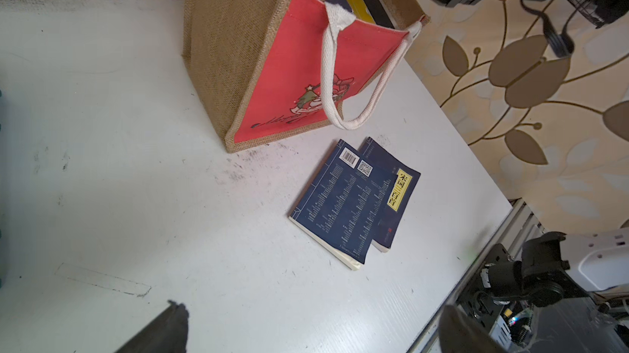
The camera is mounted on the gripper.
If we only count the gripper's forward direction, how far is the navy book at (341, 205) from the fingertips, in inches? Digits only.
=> 11
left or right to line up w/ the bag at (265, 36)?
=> left
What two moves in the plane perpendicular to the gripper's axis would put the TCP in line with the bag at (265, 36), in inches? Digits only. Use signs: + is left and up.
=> [2, 4]
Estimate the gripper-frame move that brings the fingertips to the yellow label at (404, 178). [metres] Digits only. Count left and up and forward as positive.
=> [-0.18, -0.15, 0.38]
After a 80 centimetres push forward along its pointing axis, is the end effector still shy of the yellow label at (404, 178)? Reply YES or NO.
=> NO.
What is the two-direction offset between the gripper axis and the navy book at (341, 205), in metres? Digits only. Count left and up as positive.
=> [-0.05, -0.14]
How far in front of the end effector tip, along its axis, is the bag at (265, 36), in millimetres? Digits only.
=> 215
